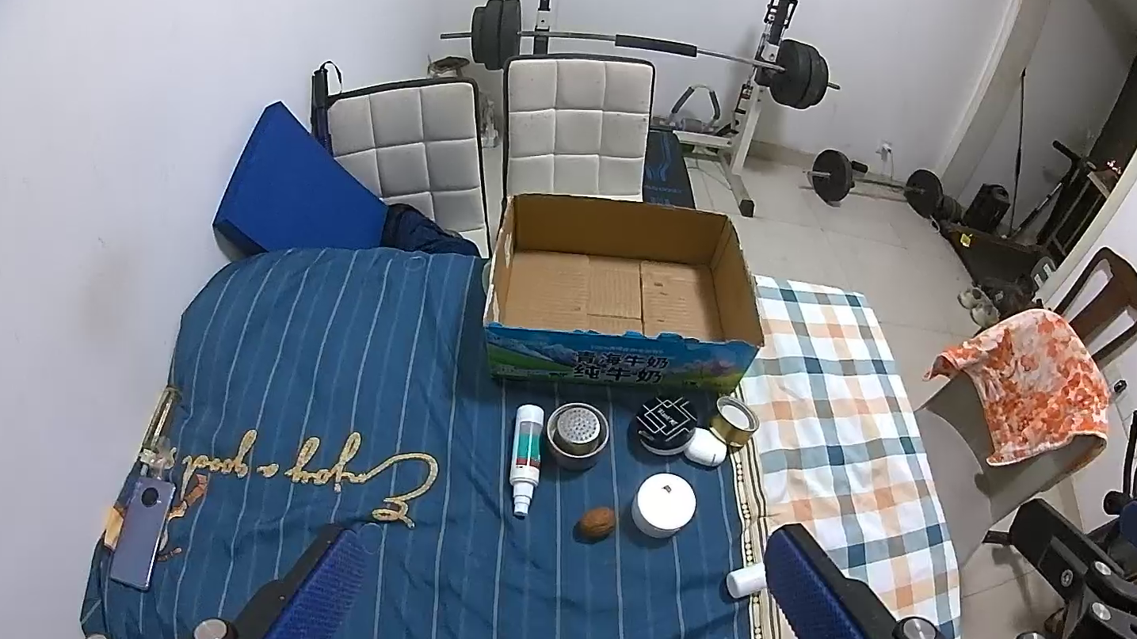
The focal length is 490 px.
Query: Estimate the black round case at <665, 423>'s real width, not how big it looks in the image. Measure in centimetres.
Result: I'd estimate 7.5 cm.
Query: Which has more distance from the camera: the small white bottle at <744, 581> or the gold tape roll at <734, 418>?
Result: The gold tape roll is farther.
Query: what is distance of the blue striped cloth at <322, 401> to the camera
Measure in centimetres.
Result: It's about 58.0 cm away.
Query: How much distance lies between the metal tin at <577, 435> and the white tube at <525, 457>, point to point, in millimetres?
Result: 64 mm
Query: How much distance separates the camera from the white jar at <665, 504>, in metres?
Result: It's 0.519 m away.
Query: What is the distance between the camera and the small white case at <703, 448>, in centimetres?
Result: 57.7 cm from the camera.
